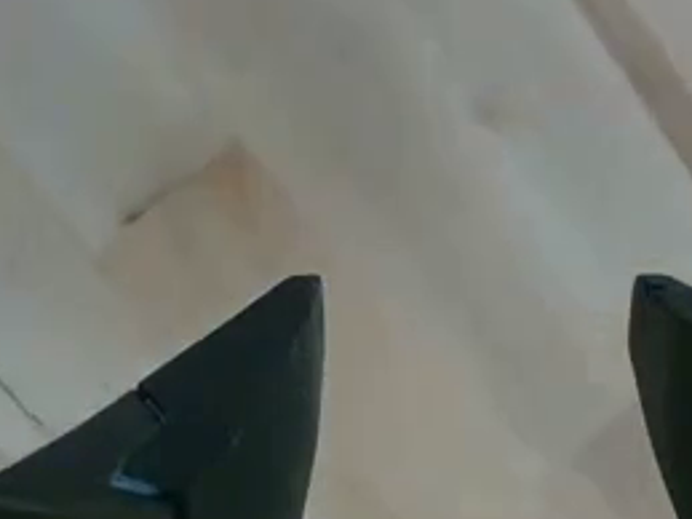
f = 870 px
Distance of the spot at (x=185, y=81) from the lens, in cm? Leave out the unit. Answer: 20.3
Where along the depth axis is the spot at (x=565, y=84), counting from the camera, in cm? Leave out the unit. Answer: 21.6
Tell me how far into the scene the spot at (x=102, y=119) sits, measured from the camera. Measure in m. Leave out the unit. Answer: 0.202
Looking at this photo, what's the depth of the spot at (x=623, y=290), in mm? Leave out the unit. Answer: 230
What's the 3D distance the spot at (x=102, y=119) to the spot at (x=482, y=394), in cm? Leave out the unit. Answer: 11.8
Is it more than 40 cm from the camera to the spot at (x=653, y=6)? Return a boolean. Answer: false
